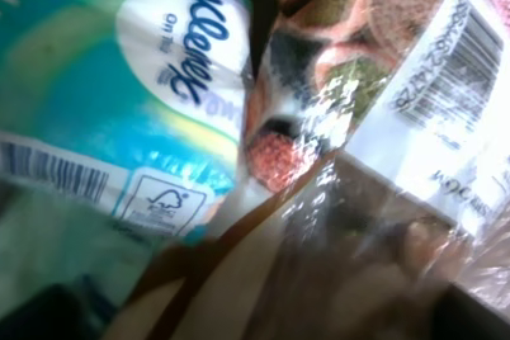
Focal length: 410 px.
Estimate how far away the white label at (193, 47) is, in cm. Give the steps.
Actual size ≈ 2.2 cm
Edges: (120, 10), (241, 71)
Size in pixels = √((241 - 120)² + (71 - 10)²) = 136 px
Distance = focal length × actual size / size in pixels = 410 × 2.2 / 136 = 6.6 cm
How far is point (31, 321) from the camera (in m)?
0.071
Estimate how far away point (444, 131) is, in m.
0.071
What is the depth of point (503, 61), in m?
0.075
